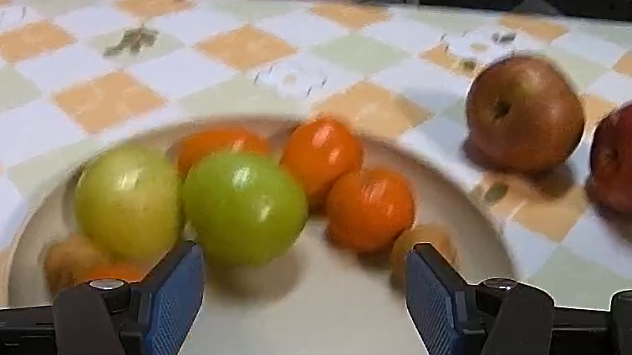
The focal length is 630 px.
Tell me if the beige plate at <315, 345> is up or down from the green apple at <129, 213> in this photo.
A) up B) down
B)
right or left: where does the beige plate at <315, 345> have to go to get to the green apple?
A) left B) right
A)
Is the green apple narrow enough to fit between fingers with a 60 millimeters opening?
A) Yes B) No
A)
